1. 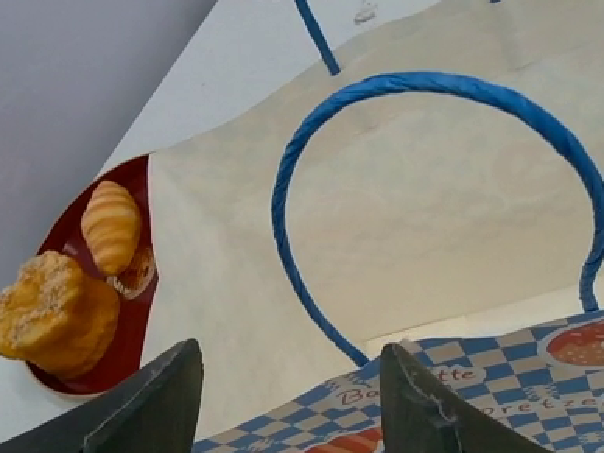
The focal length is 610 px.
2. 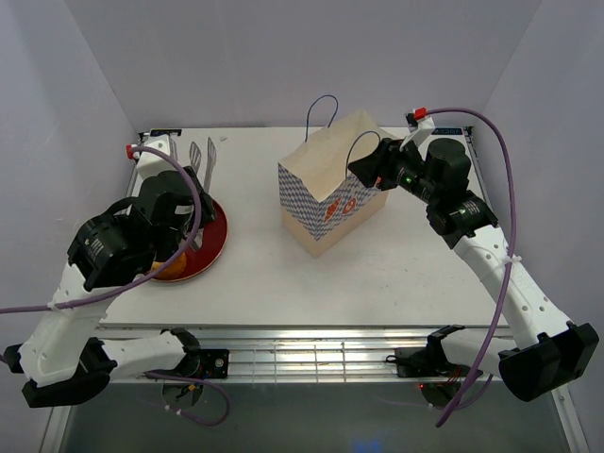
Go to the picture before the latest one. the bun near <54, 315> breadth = 13 cm
